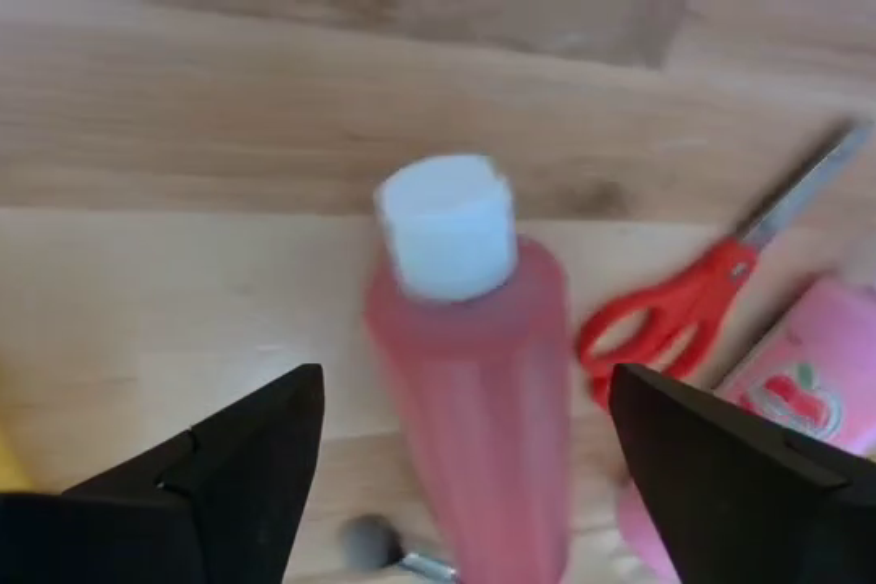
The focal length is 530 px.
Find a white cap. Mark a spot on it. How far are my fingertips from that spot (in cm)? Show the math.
Where the fingertips would meet: pixel (476, 389), depth ≈ 11.0 cm
White cap: pixel (445, 197), depth ≈ 10.5 cm
Forward = object depth - fingertip depth = 10.5 - 11.0 = -0.5 cm
Right of the fingertips ≈ -0.7 cm
Down from the fingertips ≈ -3.9 cm
Straight-line distance = sqrt(forward^2 + right^2 + down^2) = sqrt((-0.5)^2 + (-0.7)^2 + (-3.9)^2) = 4.0 cm
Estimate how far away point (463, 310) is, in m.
0.114
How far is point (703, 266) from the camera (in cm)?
17.6
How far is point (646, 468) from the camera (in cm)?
9.3
